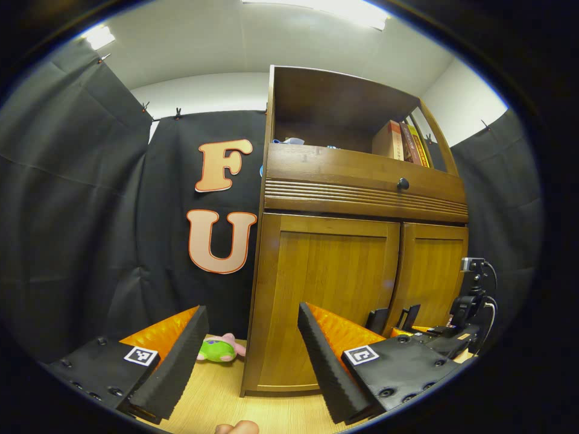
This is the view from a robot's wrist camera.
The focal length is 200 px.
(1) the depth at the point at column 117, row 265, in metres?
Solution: 0.493 m
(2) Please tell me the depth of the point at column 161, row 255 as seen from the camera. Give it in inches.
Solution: 27.9 in
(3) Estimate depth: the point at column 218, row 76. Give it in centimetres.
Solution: 121.2 cm
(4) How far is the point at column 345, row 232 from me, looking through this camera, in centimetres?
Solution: 31.6 cm
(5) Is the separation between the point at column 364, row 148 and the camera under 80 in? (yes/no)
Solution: Yes
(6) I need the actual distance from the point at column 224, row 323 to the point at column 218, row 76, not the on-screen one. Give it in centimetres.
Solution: 210.9 cm
